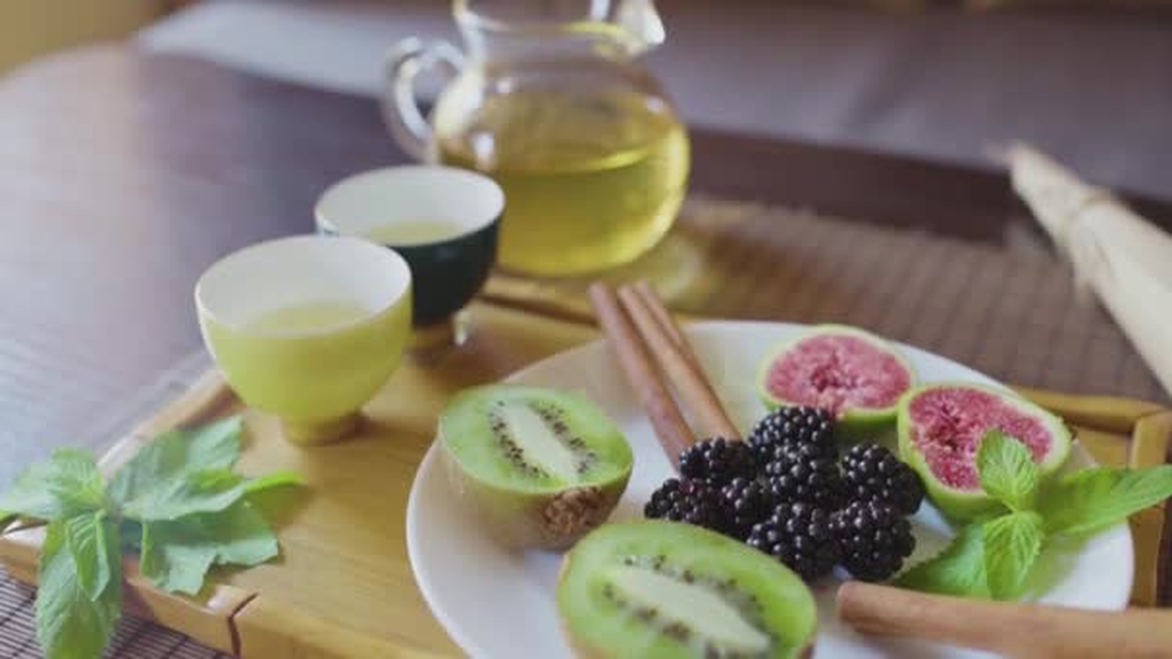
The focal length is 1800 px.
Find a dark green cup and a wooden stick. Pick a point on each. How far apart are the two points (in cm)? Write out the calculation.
Dark green cup: at (423, 230), depth ≈ 61.8 cm
Wooden stick: at (640, 374), depth ≈ 56.8 cm
Gap in the image plane ≈ 8.8 cm
Depth gap = 61.8 − 56.8 = 5.0 cm
Straight-line distance = √(gap in the image plane² + depth gap²) = √(8.8² + 5.0²) = 10.1 cm
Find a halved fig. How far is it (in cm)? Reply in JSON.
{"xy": [960, 436], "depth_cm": 53.4}
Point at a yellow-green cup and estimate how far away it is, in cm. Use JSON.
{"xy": [307, 328], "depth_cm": 55.1}
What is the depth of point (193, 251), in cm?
69.1
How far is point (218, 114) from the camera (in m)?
0.822
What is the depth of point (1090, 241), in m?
0.648
